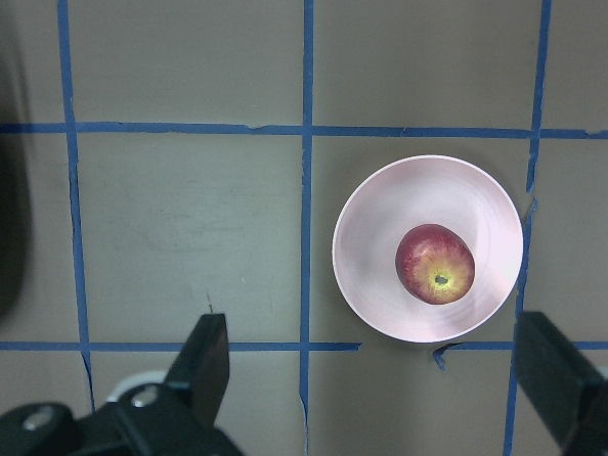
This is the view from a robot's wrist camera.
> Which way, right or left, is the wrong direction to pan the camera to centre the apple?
left
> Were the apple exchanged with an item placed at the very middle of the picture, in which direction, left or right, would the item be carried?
right
